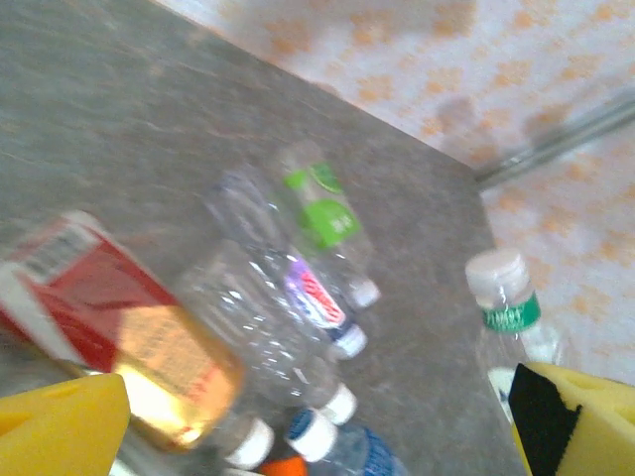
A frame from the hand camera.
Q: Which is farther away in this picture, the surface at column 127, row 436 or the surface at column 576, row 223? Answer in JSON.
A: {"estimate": "surface at column 576, row 223"}
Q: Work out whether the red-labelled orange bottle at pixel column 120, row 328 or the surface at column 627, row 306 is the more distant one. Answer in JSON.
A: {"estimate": "surface at column 627, row 306"}
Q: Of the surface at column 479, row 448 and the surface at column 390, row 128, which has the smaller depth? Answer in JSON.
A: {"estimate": "surface at column 479, row 448"}
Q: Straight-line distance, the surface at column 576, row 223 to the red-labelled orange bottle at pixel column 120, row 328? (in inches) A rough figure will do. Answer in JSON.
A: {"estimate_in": 27}
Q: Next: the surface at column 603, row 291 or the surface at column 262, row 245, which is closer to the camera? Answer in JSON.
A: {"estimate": "surface at column 262, row 245"}
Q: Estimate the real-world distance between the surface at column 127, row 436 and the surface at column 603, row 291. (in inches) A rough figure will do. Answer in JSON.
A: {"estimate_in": 26}
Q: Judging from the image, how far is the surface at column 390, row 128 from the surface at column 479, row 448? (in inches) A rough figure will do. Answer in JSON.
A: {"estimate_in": 17}
